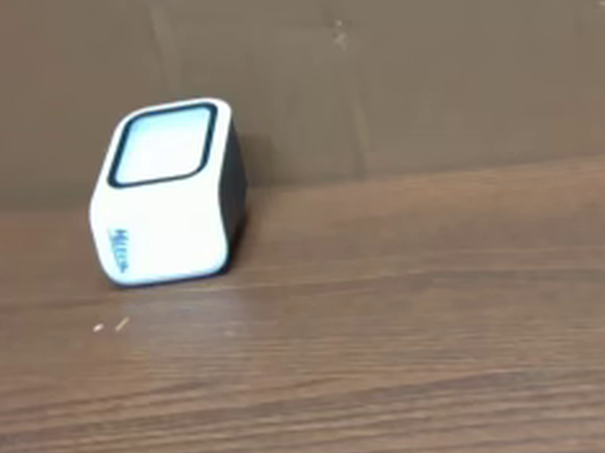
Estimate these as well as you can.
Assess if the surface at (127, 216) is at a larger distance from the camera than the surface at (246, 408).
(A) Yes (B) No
A
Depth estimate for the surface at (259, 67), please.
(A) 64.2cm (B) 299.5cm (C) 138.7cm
A
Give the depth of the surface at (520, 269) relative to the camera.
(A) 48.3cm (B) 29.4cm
A
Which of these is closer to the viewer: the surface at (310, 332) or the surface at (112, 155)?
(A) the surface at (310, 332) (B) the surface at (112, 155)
A
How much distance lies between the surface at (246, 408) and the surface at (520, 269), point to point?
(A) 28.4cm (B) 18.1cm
B
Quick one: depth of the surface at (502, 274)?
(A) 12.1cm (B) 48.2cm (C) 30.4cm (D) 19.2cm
B
